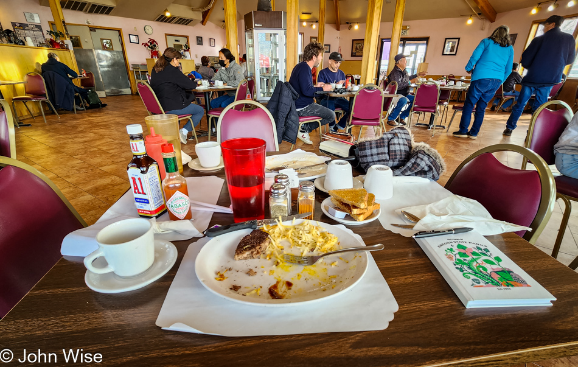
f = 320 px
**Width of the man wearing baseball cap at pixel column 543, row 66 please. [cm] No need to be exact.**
49 centimeters

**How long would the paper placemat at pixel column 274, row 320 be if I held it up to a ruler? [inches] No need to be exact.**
14 inches

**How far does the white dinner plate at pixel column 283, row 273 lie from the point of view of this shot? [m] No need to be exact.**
0.54 meters

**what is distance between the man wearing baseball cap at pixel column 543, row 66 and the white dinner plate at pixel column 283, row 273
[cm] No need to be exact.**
443 centimeters

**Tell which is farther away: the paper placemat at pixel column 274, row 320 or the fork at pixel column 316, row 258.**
the fork

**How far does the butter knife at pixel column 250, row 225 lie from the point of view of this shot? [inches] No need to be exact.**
25 inches

